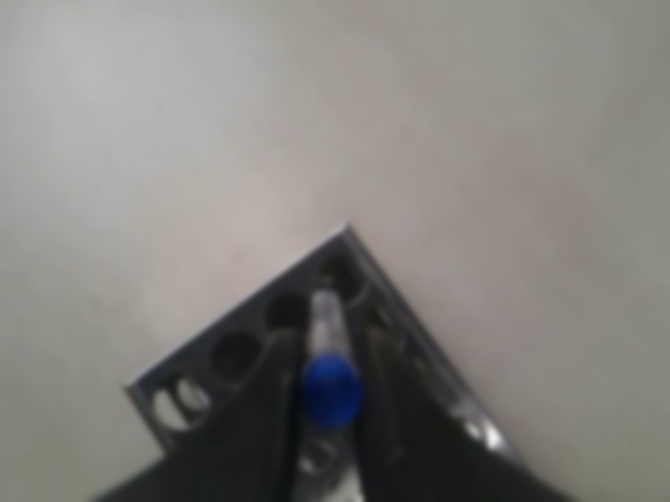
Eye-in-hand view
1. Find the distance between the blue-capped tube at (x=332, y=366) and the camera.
Somewhere near 10.4 cm.
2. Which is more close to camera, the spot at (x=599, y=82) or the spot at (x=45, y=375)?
The spot at (x=45, y=375) is in front.
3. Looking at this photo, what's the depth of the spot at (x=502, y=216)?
30.6 cm, roughly.
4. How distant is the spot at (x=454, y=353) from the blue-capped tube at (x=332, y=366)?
Roughly 20.4 cm.
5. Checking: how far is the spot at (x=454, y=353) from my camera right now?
Approximately 29.1 cm.
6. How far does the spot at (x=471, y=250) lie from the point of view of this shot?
30.2 cm.
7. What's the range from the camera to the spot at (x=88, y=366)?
28.1 cm, roughly.
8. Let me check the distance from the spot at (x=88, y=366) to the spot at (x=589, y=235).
Best guess: 29.1 cm.
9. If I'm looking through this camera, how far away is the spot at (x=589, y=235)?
30.5 cm from the camera.
